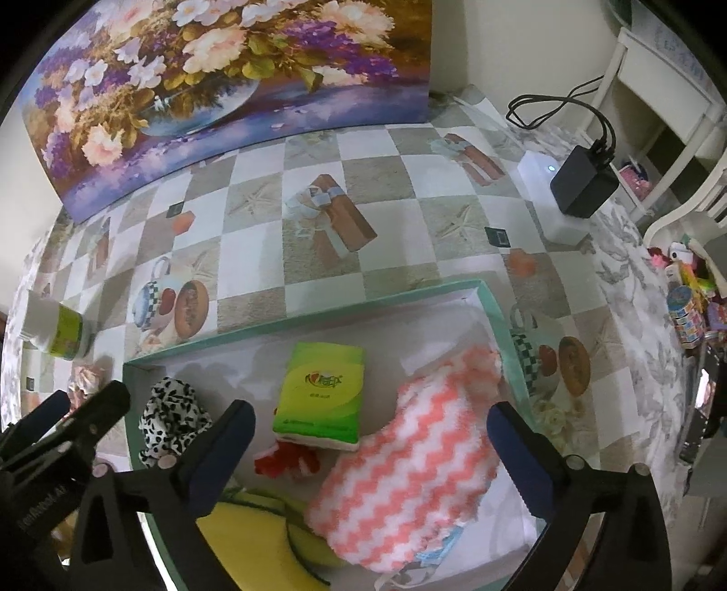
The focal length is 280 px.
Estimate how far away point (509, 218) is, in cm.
23.5
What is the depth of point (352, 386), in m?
0.16
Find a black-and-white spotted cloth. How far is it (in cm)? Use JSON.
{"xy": [170, 414], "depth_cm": 14.5}
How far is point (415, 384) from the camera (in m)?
0.16
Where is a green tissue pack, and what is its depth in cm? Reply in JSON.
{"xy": [322, 390], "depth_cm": 15.1}
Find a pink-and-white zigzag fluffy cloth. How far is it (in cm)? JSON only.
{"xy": [409, 459], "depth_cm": 12.8}
